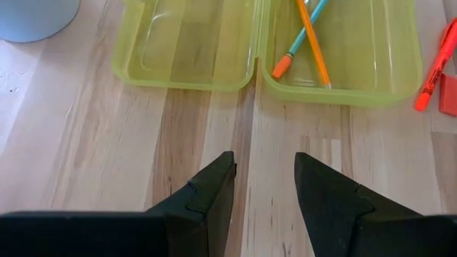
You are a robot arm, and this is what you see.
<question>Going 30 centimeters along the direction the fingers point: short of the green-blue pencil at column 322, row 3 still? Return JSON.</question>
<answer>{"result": false}</answer>
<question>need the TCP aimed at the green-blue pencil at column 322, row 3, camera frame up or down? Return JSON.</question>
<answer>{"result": "up"}</answer>
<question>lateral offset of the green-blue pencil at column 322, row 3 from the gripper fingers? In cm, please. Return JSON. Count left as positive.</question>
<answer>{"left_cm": -7.4}</answer>
